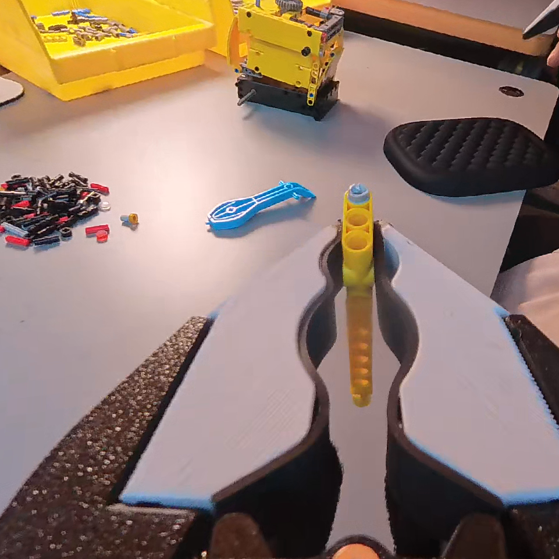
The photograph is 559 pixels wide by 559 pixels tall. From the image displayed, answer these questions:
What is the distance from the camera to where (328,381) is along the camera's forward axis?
0.284m

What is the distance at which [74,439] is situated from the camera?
8.0cm

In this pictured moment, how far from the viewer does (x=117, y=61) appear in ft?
1.781

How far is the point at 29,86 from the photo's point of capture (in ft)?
1.895

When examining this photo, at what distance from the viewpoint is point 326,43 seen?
1.586 ft

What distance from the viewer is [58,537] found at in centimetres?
6.6

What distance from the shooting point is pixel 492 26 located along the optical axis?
0.645 metres

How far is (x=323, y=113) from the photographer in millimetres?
534

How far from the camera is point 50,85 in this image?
1.792ft
